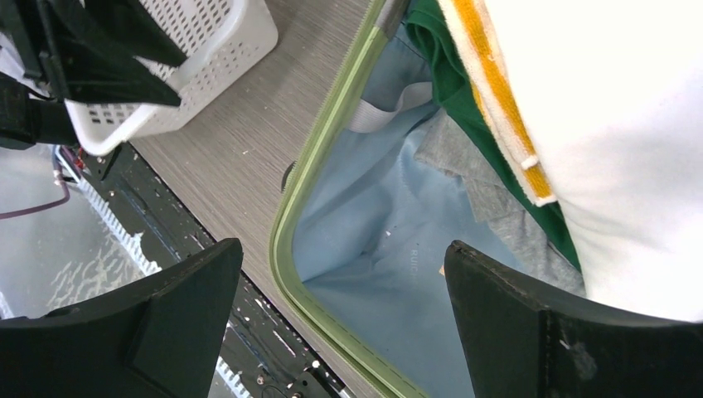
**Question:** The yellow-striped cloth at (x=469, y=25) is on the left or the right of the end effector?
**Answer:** right

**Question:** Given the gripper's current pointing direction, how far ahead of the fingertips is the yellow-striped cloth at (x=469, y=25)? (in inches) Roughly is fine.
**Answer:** roughly 4 in

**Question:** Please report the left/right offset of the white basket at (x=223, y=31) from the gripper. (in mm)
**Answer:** left by 107 mm

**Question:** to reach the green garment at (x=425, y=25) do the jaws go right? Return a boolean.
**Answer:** true

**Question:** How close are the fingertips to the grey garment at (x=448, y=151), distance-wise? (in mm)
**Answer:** roughly 154 mm

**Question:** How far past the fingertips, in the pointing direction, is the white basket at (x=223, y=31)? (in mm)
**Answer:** roughly 242 mm

